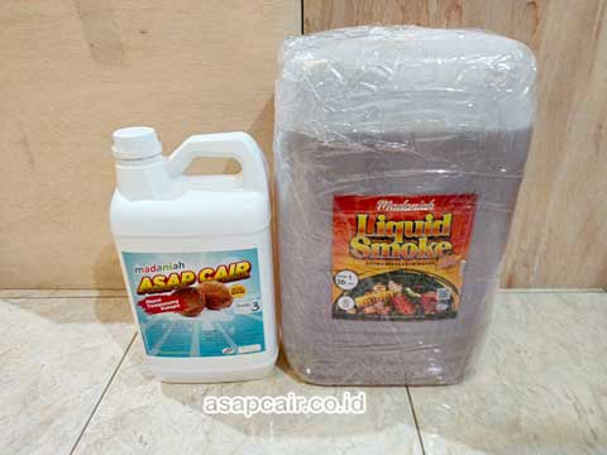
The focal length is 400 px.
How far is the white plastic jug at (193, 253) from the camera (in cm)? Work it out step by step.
Edges: (193, 135), (206, 382)
True span ≈ 33.3 cm
Apparent span = √((206 − 193)² + (382 − 135)²) = 247 px
Distance = focal length × true span / apparent span = 400 × 33.3 / 247 = 53.9 cm
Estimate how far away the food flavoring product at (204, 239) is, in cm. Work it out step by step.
Edges: (191, 135), (206, 383)
True span ≈ 33.4 cm
Apparent span = √((206 − 191)² + (383 − 135)²) = 248 px
Distance = focal length × true span / apparent span = 400 × 33.4 / 248 = 53.9 cm
